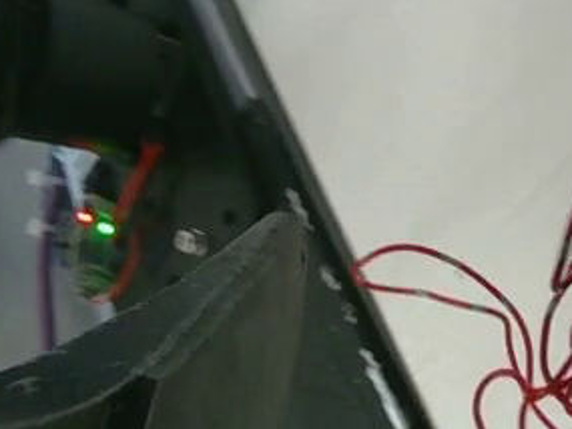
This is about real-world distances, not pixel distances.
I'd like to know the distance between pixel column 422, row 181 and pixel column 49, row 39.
151 millimeters.

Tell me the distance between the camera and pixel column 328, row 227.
309 millimeters.

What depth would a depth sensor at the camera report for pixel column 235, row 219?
332 millimeters.

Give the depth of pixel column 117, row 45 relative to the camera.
350 millimeters.

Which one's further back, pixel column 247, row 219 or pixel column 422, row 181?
Pixel column 247, row 219.

